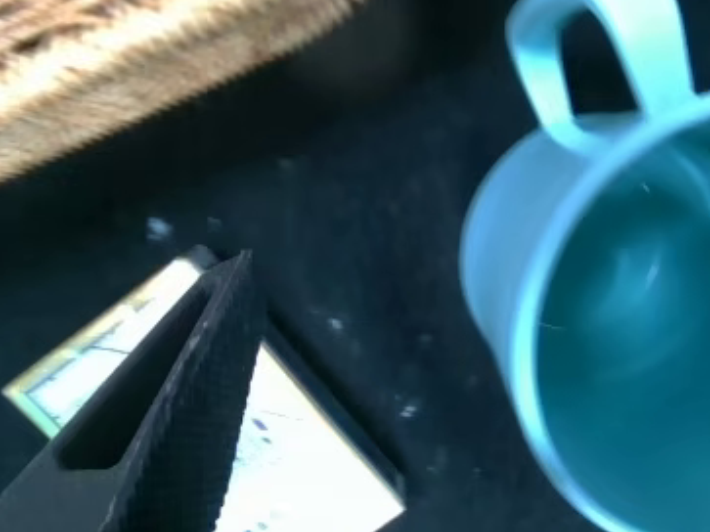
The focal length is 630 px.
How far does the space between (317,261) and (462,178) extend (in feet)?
0.159

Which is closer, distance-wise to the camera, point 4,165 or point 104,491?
point 104,491

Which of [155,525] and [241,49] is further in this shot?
[241,49]

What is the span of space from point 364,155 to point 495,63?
0.045 meters

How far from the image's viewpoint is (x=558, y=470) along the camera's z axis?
9.6 cm

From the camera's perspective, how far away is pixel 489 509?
0.203 m

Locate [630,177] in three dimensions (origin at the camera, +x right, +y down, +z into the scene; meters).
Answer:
(0.077, -0.025, 0.167)

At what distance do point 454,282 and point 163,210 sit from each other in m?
0.085

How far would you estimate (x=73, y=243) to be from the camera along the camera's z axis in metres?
0.188

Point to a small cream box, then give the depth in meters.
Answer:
(282, 484), 0.183 meters

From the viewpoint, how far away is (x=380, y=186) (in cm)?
18.3

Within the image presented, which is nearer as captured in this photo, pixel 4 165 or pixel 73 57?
pixel 73 57

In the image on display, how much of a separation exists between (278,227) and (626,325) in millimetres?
106

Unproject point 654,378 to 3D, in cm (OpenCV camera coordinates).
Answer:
(7.9, 3.0, 15.7)

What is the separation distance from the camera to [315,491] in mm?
183

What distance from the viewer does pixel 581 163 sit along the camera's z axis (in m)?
0.096

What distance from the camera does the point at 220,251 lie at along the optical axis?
18.8 centimetres

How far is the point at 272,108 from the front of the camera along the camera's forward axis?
0.179m
